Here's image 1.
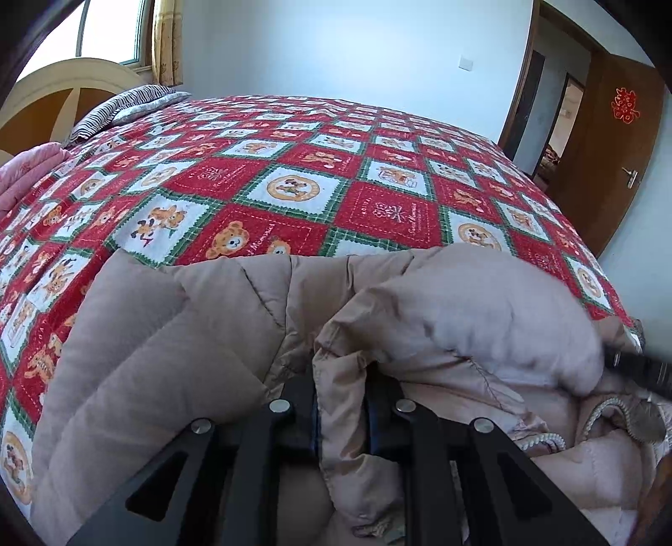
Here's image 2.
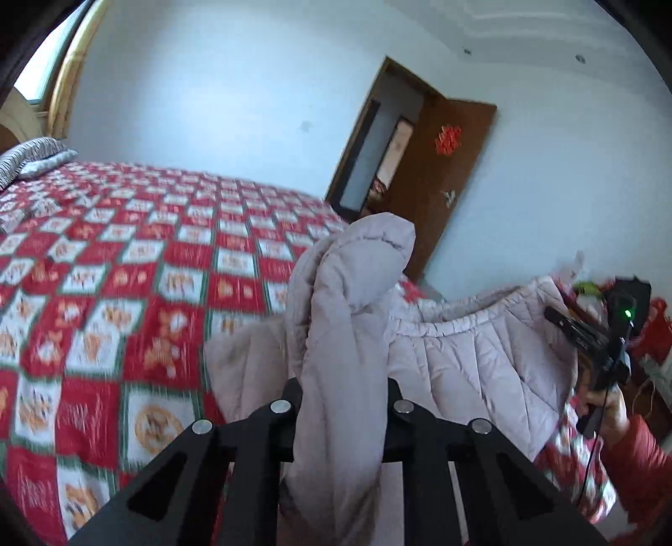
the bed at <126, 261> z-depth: 0.34 m
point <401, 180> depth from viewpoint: 2.64 m
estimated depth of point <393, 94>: 2.56 m
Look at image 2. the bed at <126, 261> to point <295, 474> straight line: 0.47 m
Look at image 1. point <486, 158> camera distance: 0.48 m
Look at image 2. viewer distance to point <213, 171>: 1.80 m
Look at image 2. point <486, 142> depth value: 1.85 m
